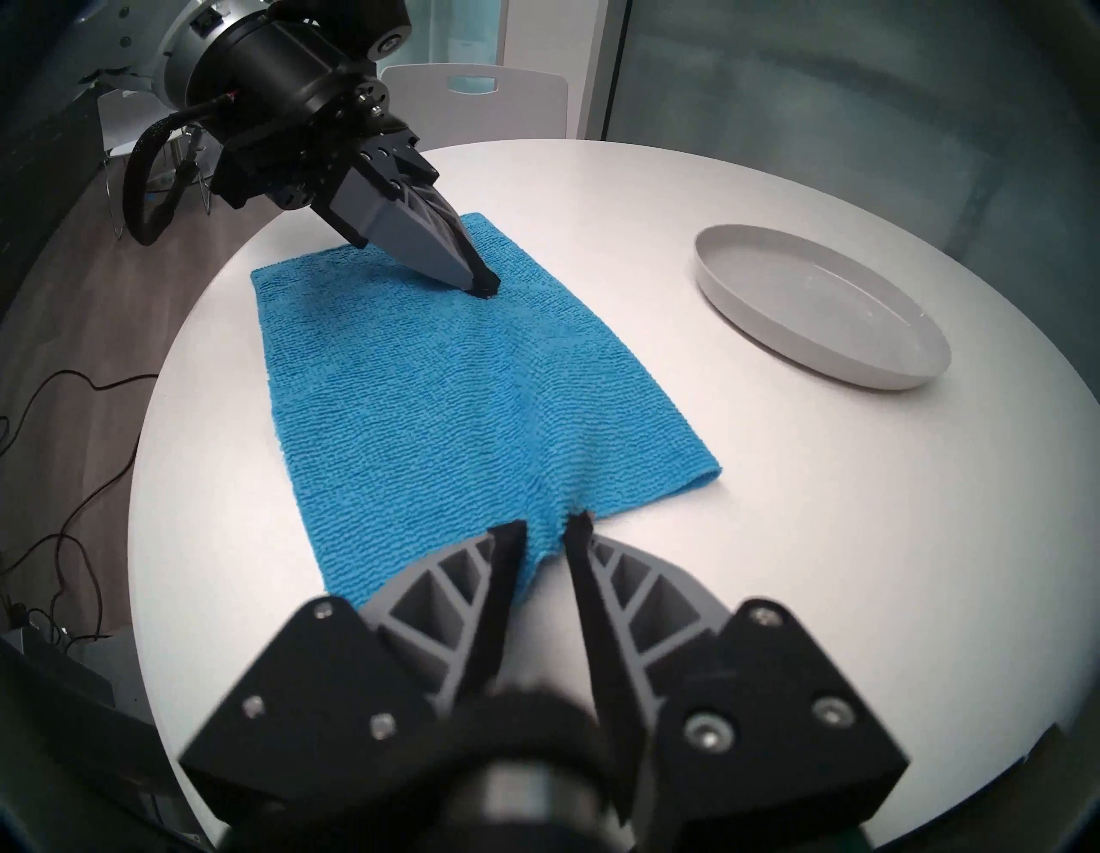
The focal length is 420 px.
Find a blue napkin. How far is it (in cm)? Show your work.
Pixel: (437, 415)
Opposite edges: (285, 460), (634, 357)
Size in pixels = √((634 - 285)² + (460 - 357)²) = 364 px
Physical size ≈ 14.6 cm
Depth = focal length · physical size / size in pixels = 420 · 14.6 / 364 = 16.8 cm
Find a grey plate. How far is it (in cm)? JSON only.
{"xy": [826, 312], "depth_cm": 27.2}
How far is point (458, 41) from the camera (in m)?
1.641
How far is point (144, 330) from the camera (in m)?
1.298
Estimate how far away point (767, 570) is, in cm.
13.2
